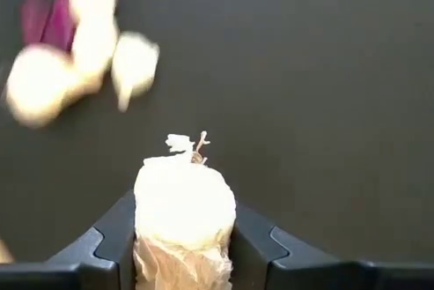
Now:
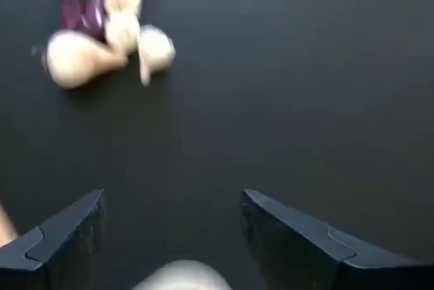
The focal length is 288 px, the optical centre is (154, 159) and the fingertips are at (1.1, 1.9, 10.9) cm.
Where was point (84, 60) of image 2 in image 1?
[51, 96]
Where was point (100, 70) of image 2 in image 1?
[71, 101]
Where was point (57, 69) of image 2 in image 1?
[21, 110]
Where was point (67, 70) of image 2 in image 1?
[32, 109]
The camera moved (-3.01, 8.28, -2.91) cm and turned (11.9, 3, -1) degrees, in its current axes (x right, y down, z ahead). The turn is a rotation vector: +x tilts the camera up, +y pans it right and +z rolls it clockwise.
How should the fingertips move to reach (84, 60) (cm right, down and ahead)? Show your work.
In image 1: (51, 96)
Lens distortion: small
With the camera's turn undone = (51, 96) rotated by (-11.9, -3, 1) degrees = (37, 154)
Parallax in y = 154 − 60 = 94 px
Pixels from centre = 154 − 159 = -5 px
Depth = (focal length × move down − pixels from centre × move ahead) / parallax = (288 × 8.28 − (-5) × (-2.91)) / 94 = (2384.64 − 14.55) / 94 = 2370.09 / 94 = 25.2 cm
Right of the camera = (x − centre x) × depth / focal length = (84 − 154) × 25.2 / 288 = -6.1 cm
Down from the camera = (y − centre y) × depth / focal length = (60 − 159) × 25.2 / 288 = -8.7 cm
From the fingertips = (right, down, depth) − fingertips = (-6.1, -8.7, 25.2) − (1.1, 1.9, 10.9) = (-7.2, -10.6, 14.3) cm
If I closed now, would that point be between the fingertips? no
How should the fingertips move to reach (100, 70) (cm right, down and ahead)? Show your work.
In image 1: (71, 101)
Lens distortion: small
With the camera's turn undone = (71, 101) rotated by (-11.9, -3, 1) degrees = (57, 160)
Parallax in y = 160 − 70 = 90 px
Pixels from centre = 160 − 159 = 1 px
Depth = (focal length × move down − pixels from centre × move ahead) / parallax = (288 × 8.28 − 1 × (-2.91)) / 90 = (2384.64 − (-2.91)) / 90 = 2387.55 / 90 = 26.5 cm
Right of the camera = (x − centre x) × depth / focal length = (100 − 154) × 26.5 / 288 = -5.0 cm
Down from the camera = (y − centre y) × depth / focal length = (70 − 159) × 26.5 / 288 = -8.2 cm
From the fingertips = (right, down, depth) − fingertips = (-5.0, -8.2, 26.5) − (1.1, 1.9, 10.9) = (-6.1, -10.1, 15.6) cm
If I closed now, would that point be between the fingertips? no
